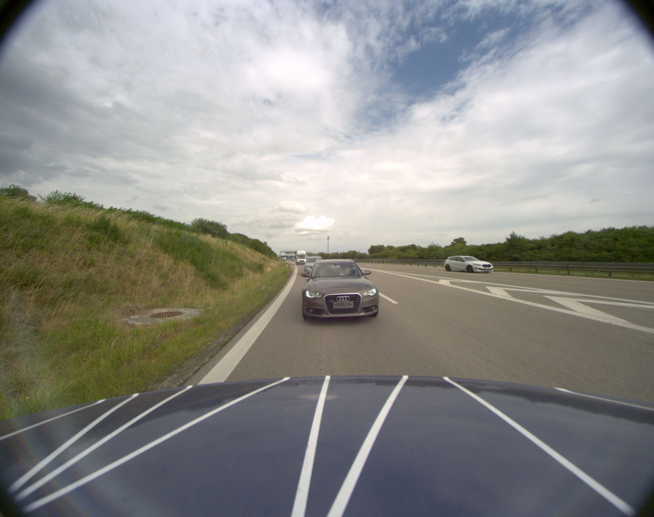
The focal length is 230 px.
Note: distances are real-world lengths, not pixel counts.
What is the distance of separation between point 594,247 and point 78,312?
4653 cm

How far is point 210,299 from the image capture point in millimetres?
10867

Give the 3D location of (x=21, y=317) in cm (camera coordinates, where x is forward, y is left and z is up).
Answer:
(497, 663, -123)

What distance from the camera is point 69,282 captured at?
249 inches

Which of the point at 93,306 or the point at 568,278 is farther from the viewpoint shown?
the point at 568,278

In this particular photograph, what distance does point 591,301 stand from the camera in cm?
742

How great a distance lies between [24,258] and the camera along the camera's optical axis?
21.5 feet

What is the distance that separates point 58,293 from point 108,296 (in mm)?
1092

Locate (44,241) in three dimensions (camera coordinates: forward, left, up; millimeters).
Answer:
(7632, 9424, 641)

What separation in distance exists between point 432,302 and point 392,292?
244 centimetres

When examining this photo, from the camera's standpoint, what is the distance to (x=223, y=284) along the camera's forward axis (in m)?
13.3

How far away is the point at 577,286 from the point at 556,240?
110 feet

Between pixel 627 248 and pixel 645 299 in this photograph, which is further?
pixel 627 248

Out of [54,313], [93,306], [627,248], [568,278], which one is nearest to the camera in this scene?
[54,313]

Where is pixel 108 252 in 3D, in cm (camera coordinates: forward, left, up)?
(966, 923, 37)

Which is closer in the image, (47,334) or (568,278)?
(47,334)

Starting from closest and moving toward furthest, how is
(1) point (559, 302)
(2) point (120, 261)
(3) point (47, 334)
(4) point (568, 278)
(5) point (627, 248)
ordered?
(3) point (47, 334) < (1) point (559, 302) < (2) point (120, 261) < (4) point (568, 278) < (5) point (627, 248)

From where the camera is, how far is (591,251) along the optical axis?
1166 inches

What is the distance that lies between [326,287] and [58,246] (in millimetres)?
9397

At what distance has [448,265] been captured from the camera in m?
21.6

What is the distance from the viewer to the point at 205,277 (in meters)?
13.6

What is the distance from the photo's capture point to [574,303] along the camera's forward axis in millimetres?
7240

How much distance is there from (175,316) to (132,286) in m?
2.72
